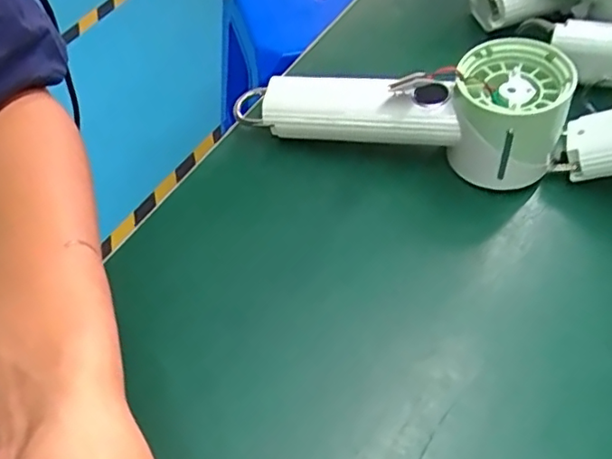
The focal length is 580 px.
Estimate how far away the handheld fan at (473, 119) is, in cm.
34.7
